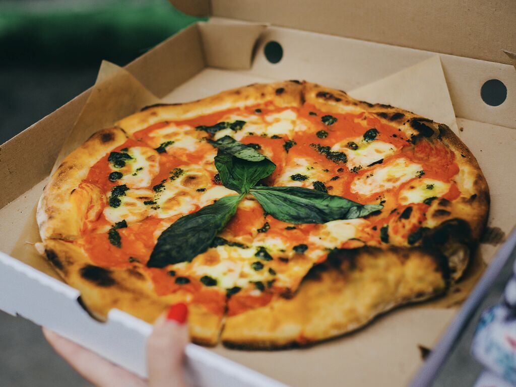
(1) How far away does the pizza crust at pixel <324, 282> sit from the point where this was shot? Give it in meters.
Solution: 0.507 meters
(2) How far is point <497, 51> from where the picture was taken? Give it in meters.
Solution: 0.659 meters
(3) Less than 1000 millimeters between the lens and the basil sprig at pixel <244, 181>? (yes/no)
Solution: Yes
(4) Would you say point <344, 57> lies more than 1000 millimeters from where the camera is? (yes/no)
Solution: No
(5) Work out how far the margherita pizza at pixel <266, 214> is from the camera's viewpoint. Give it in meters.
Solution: 0.589 meters
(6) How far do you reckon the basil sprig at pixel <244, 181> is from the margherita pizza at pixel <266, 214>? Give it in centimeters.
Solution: 3.0 centimeters
